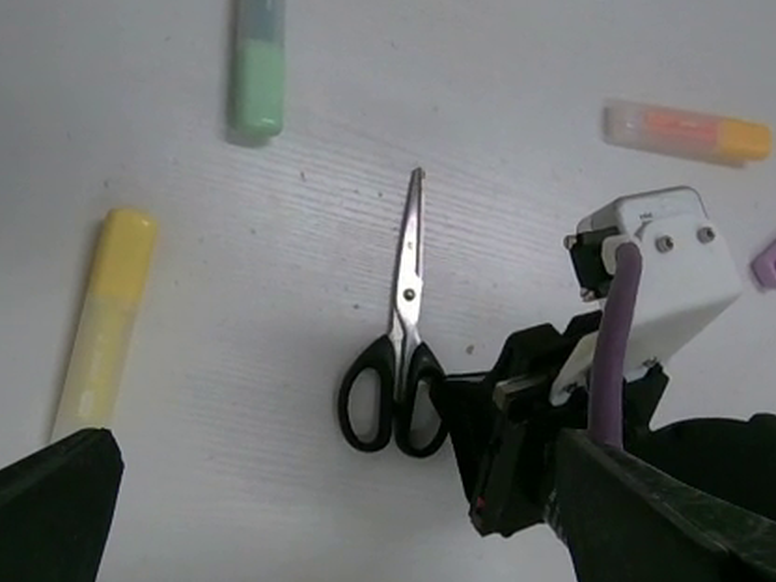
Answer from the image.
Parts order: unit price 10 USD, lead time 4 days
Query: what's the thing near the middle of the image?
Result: It's a pair of scissors with black handles.
Query: With a tolerance of 0.03m, is the gripper pointed at the pale green highlighter near (256, 38)? Yes or no?
Result: No.
Query: Horizontal alignment with the orange-and-yellow highlighter near (689, 131) requires moving which way, left or right? Tell me briefly.
Result: right
Query: What forward distance along the gripper's pointing direction separates the fingertips from the stubby yellow highlighter near (107, 318), in m? Tell me briefly.
Result: About 0.144m.
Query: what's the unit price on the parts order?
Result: The unit price is 10 USD.
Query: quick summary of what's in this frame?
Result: A pair of scissors and several highlighters are spread out on a pale surface, with a black and white mechanical device with a purple cable at the right.
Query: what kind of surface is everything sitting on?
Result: A whitish surface with a faint streaky grain and some small specks.
